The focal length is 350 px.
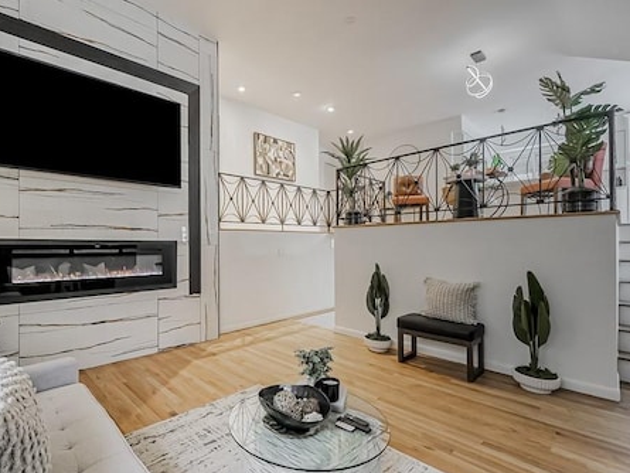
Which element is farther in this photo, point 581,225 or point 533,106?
point 533,106

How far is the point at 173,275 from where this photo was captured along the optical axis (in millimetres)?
3754

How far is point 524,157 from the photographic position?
352 inches

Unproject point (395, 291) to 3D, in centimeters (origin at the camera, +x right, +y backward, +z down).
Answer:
(89, -423, 65)

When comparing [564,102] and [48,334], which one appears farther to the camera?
[564,102]

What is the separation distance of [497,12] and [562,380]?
144 inches

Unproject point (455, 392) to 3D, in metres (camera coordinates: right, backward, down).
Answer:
(1.10, -3.00, 1.28)

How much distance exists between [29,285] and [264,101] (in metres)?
4.50

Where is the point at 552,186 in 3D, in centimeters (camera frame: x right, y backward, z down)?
(262, -440, -56)

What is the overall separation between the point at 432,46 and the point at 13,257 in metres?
5.12

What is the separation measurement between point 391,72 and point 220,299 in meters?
4.02

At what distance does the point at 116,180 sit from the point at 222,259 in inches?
73.8

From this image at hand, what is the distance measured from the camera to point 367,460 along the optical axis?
139cm

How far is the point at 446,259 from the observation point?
3.91 metres

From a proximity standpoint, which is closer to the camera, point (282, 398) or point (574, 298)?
point (282, 398)

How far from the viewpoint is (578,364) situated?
10.4 feet

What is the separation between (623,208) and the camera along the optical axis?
7130 mm

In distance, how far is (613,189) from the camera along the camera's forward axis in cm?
335

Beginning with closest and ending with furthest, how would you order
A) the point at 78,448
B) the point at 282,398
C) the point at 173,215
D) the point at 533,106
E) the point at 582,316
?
the point at 78,448 < the point at 282,398 < the point at 582,316 < the point at 173,215 < the point at 533,106

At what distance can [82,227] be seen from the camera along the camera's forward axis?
10.0 feet

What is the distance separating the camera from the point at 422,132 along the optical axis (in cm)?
764

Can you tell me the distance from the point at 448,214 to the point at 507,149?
3763 mm

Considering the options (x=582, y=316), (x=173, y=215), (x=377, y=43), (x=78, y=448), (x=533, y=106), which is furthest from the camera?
(x=533, y=106)
